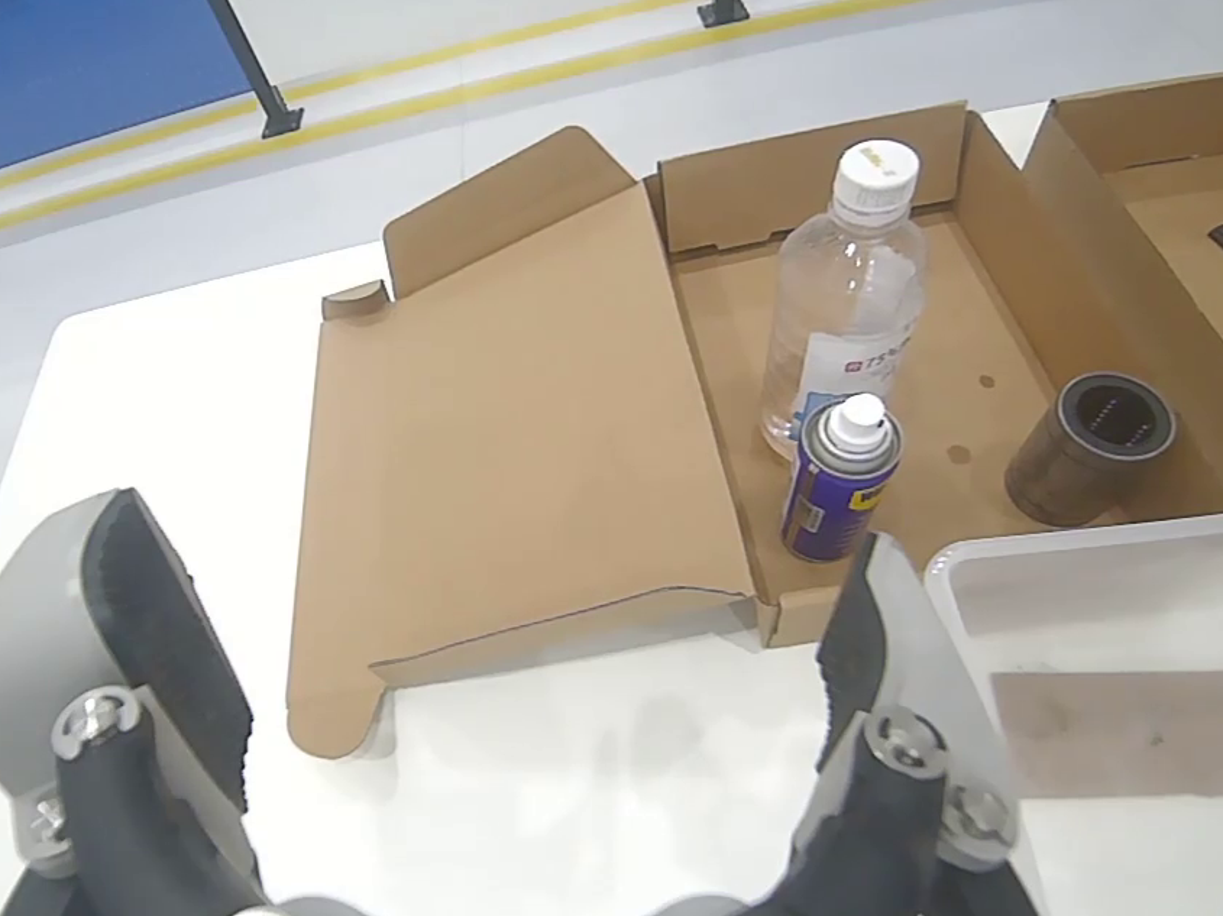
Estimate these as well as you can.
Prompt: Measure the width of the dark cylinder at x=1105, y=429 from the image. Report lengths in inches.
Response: ~2.1 inches

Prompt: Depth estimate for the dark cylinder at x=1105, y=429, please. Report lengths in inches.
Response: ~12.9 inches

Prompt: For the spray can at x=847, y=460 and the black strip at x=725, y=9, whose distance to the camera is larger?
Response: the black strip

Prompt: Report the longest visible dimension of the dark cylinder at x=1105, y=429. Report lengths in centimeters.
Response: ~8.1 centimeters

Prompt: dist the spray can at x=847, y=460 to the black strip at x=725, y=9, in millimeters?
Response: ~2385 millimeters

